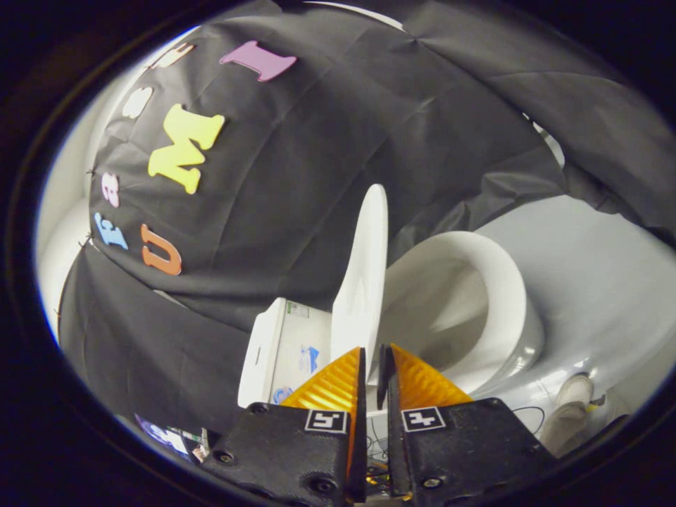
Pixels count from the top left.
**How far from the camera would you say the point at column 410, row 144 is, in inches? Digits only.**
28.8

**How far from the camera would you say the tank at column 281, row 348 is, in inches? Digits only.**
19.8

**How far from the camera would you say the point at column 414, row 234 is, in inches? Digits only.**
39.9

